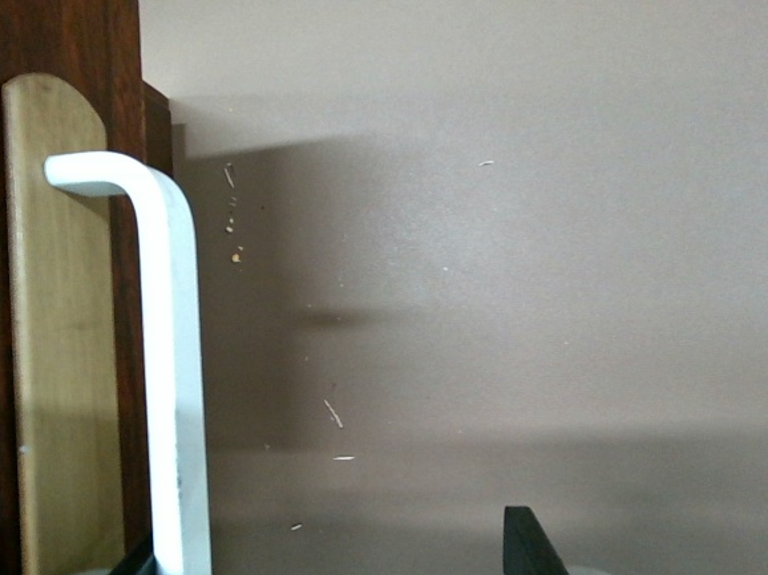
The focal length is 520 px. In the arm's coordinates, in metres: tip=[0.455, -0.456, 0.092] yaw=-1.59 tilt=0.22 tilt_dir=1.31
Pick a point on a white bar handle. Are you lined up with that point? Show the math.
White bar handle: pixel (96, 173)
Spot straight below the gripper: (407, 437)
Error right in the picture: about -0.049 m
Error up in the picture: about 0.102 m
Picture right, in the arm's axes = (cos(yaw), sin(yaw)) = (cos(-1.59), sin(-1.59)) = (-0.019, -1.000)
Picture up, in the arm's axes = (-sin(yaw), cos(yaw)) = (1.000, -0.019)
Move = error right * picture right + error up * picture up = -0.049 * (-0.019, -1.000) + 0.102 * (1.000, -0.019) = (0.103, 0.047) m
New position = tip + move = (0.455, -0.456) + (0.103, 0.047) = (0.558, -0.409) m
Length of the move = sqrt(0.103^2 + 0.047^2) = 0.113 m
Lined up (within 0.02 m)? 0.113 >= 0.02, so no
